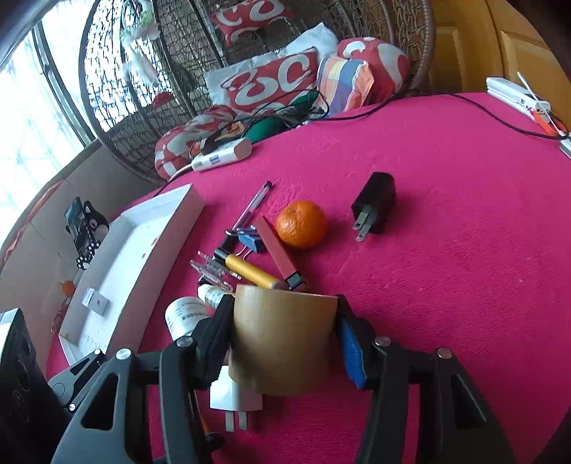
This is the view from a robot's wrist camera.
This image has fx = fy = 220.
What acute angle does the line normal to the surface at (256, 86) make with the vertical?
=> 52 degrees.
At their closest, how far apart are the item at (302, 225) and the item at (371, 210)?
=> 2 cm.
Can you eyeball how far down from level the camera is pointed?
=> 41 degrees.
